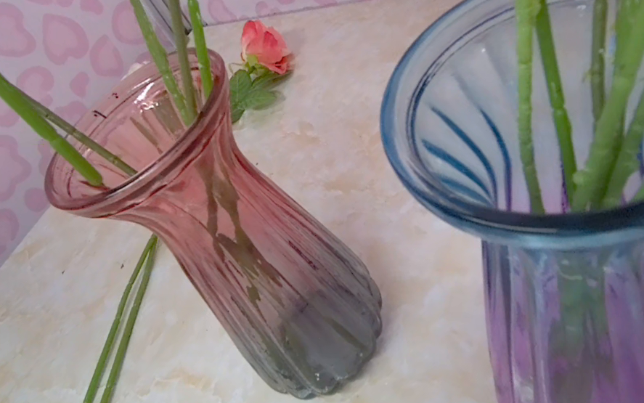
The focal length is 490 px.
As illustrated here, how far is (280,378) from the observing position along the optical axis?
12.70 inches

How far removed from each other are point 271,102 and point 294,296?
1.186 feet

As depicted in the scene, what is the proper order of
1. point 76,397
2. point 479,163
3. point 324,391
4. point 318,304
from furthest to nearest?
point 76,397, point 324,391, point 318,304, point 479,163

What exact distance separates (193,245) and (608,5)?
0.199 metres

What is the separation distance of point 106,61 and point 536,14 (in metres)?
0.829

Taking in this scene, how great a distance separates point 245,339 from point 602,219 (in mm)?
237

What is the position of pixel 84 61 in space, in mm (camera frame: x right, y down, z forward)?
(-388, -217, 807)

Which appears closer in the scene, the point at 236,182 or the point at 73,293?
the point at 236,182

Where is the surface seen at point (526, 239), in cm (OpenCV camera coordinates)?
(4.5, 0.8, 10.5)

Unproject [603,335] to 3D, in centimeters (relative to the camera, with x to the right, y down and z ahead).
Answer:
(9.5, 4.2, 16.3)

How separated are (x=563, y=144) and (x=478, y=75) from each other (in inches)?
1.54

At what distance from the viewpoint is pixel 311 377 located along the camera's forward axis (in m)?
0.323

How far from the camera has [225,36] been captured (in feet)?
2.587

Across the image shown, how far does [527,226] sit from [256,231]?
0.179 metres

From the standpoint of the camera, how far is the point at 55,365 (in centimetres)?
49.5

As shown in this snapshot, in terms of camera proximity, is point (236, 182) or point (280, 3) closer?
point (236, 182)

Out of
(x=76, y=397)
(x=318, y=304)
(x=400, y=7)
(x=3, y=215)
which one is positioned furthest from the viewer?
(x=3, y=215)

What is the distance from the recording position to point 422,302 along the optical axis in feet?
1.163

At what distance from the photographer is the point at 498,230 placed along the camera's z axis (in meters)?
0.108

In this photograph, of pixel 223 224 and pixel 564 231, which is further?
pixel 223 224

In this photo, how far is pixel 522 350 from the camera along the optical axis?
192 millimetres

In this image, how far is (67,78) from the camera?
0.790 metres

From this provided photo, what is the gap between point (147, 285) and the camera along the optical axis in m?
0.505
